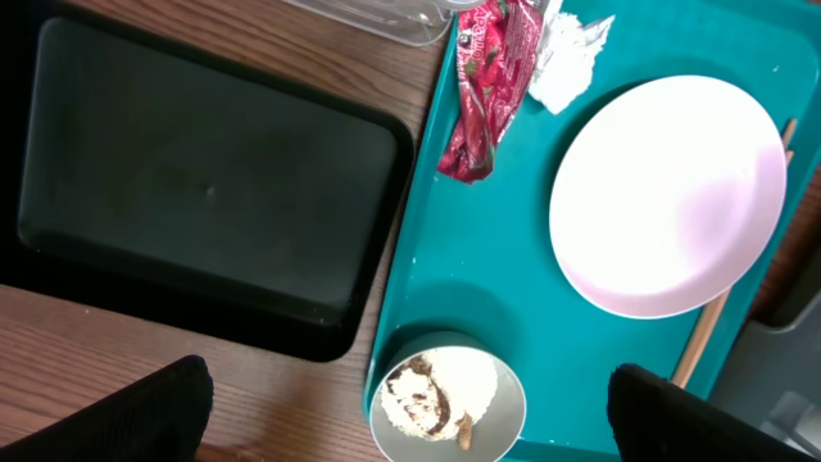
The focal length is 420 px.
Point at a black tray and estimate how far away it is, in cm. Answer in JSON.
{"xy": [203, 181], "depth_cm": 30.4}
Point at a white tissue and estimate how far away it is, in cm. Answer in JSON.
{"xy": [571, 44], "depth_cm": 26.5}
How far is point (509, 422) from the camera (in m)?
0.339
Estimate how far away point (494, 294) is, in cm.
34.6
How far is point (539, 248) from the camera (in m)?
0.337
